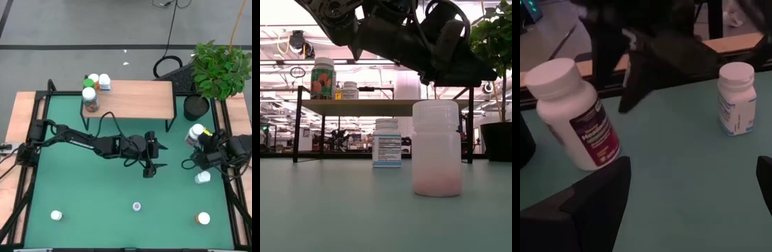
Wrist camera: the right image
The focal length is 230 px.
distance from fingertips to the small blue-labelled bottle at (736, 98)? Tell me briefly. roughly 0.163 m
